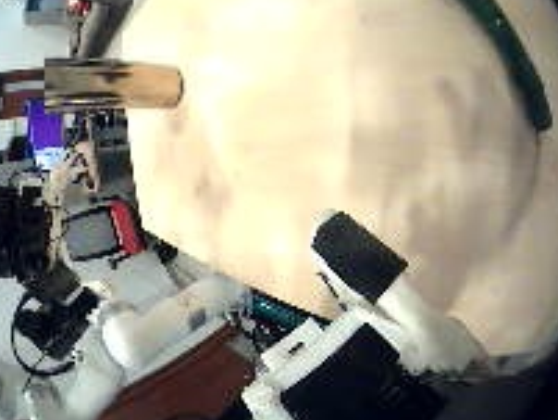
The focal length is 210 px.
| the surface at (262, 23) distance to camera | 24.5 centimetres |
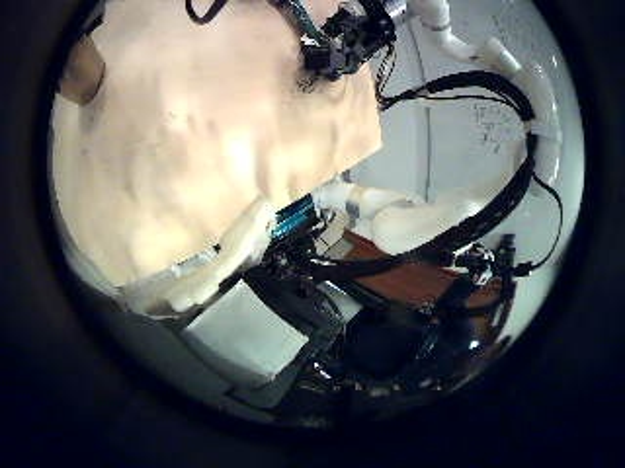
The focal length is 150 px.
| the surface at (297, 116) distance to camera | 36.6 centimetres |
